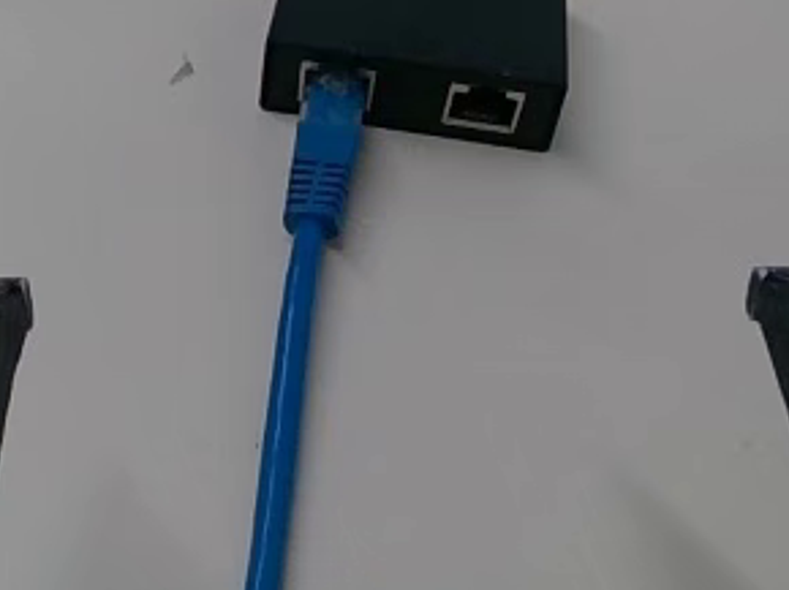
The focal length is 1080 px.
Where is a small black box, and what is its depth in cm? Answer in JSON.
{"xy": [442, 9], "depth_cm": 19.0}
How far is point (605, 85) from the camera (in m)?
0.21
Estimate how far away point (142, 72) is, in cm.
20.0
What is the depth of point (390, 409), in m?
0.16
